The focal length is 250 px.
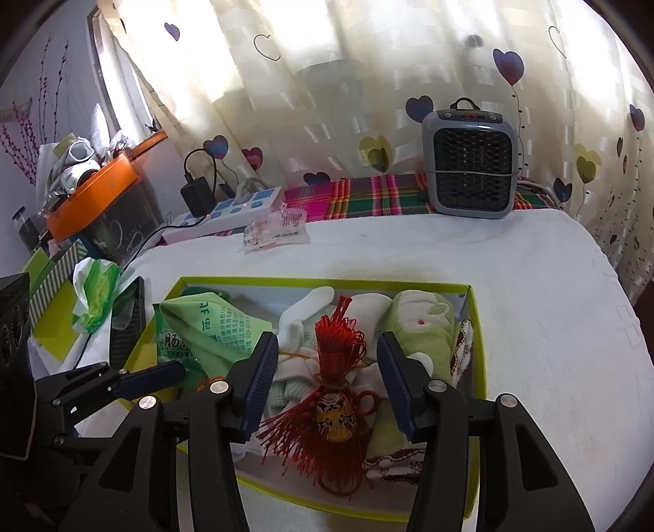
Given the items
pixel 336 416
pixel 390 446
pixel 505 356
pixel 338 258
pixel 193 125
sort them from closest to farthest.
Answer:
pixel 390 446 < pixel 336 416 < pixel 505 356 < pixel 338 258 < pixel 193 125

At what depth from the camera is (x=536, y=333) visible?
0.145 metres

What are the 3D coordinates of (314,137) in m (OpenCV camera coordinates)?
(-0.016, -0.223, 0.365)

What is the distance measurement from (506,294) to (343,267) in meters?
0.160

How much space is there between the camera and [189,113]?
1.048 feet

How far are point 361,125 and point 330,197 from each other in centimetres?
13.2

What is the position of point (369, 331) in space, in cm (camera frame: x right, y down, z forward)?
(2.6, 3.4, 14.5)

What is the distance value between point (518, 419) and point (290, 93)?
16.74 inches

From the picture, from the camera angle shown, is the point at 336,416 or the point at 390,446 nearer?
the point at 390,446

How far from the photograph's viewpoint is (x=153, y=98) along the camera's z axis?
30.4 centimetres

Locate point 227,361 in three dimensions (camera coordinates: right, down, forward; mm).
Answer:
(-70, 63, 165)

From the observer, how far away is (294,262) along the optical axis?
271 mm

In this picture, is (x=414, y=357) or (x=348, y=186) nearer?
(x=414, y=357)

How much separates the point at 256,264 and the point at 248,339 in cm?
14.9

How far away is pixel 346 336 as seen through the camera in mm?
123

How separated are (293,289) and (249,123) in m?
0.340

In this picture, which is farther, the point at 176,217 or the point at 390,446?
the point at 176,217

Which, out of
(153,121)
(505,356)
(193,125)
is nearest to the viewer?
(505,356)

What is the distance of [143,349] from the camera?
18.9 centimetres

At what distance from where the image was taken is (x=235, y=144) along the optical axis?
0.387 meters

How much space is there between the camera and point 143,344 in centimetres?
19.1

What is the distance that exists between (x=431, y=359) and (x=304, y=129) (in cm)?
37.7

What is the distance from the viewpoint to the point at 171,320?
0.514 feet
